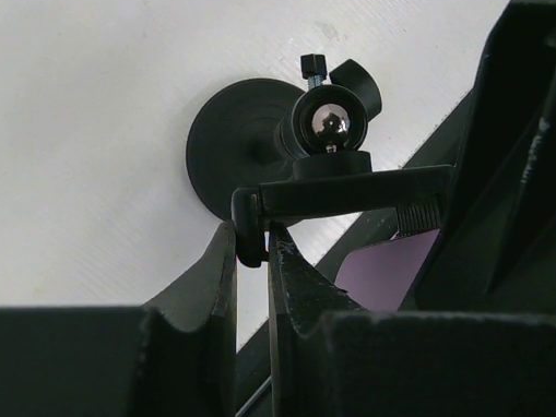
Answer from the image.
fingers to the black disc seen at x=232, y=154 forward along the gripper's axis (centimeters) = 13
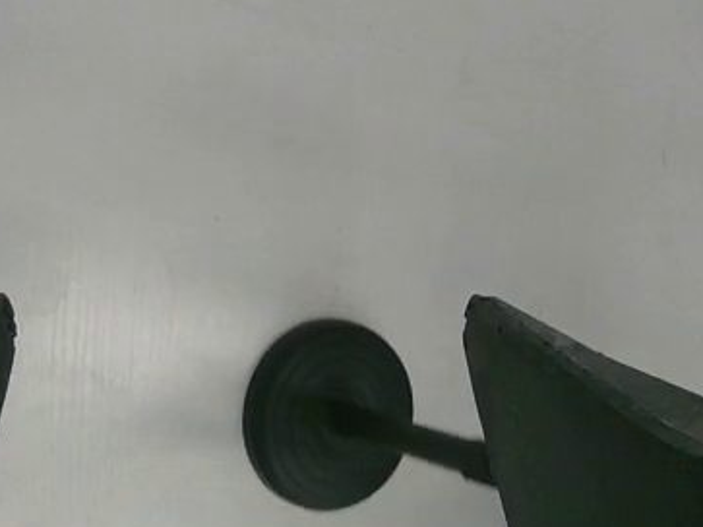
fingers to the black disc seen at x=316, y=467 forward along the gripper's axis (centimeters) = 8
